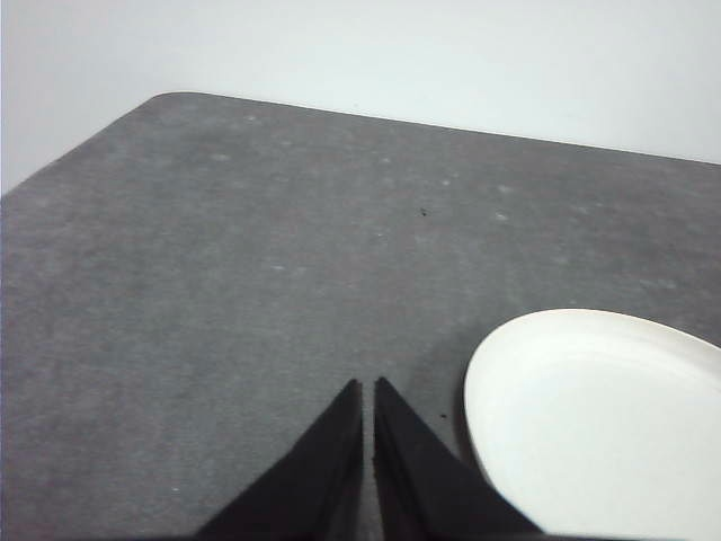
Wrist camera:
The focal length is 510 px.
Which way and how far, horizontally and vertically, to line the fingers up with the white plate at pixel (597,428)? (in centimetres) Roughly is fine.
12 cm to the right; 11 cm down

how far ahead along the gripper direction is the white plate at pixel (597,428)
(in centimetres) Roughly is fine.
around 13 cm

